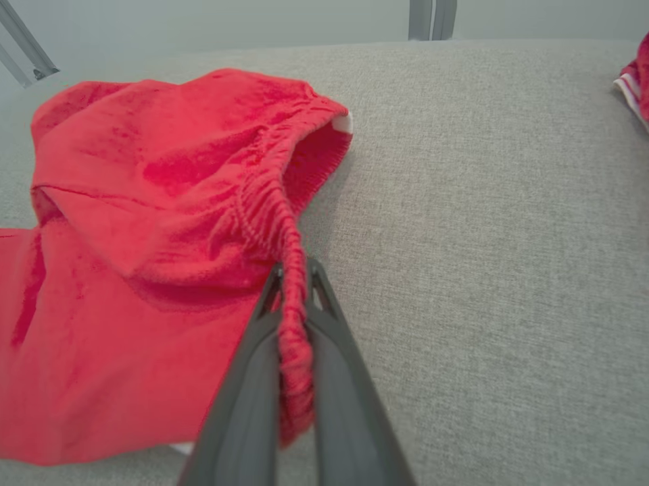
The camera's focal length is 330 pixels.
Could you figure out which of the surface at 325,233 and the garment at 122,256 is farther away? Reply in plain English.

The surface at 325,233 is the more distant one.

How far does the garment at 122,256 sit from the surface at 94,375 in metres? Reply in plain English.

The distance is about 0.05 metres.

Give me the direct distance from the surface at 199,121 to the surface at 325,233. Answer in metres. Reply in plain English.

About 0.11 metres, straight-line.

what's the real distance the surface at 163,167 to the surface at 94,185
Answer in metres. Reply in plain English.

The distance is about 0.04 metres.

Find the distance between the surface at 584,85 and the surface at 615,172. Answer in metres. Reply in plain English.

It comes to 0.10 metres.

